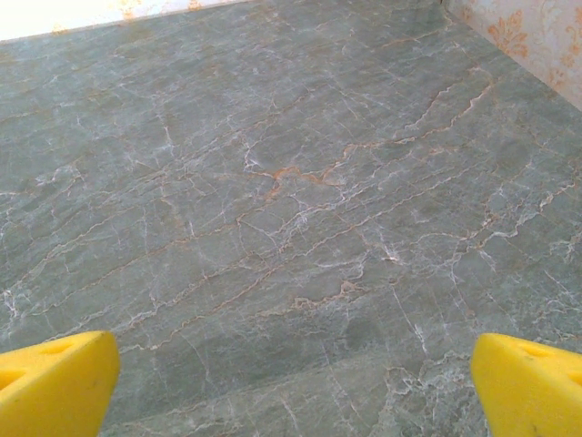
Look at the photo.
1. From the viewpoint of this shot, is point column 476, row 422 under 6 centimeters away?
nope
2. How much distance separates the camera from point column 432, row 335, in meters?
~0.152 meters
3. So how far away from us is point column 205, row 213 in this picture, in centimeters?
~20.0 centimeters
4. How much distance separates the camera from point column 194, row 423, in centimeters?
~13.6 centimeters
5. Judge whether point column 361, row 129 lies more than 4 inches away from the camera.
yep
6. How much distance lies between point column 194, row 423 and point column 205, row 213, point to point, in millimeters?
~104 millimeters
